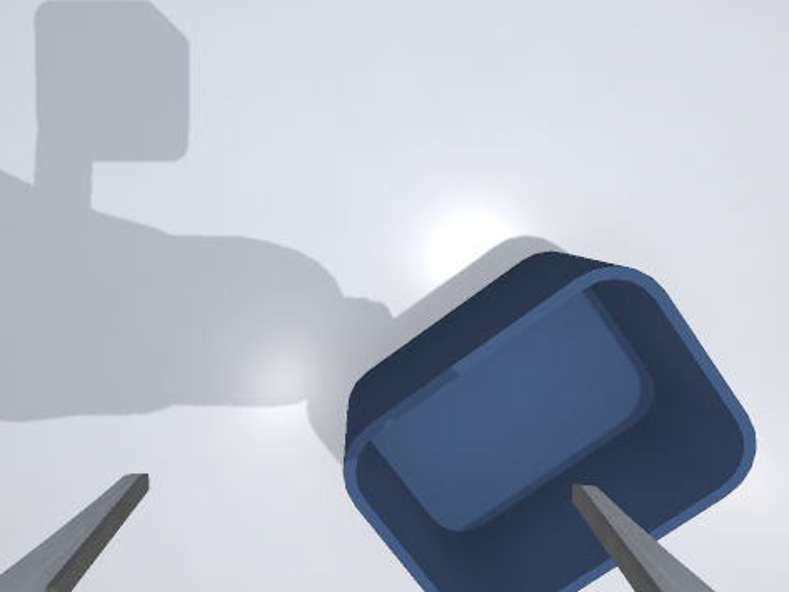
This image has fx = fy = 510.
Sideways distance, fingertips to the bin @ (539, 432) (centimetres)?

8.1 to the right

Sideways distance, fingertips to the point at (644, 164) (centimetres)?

12.0 to the right

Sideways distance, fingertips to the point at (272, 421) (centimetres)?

4.2 to the left

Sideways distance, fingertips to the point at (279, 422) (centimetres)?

3.9 to the left

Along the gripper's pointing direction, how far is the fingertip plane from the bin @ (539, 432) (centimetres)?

11.0

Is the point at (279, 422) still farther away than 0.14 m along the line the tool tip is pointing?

Nope.

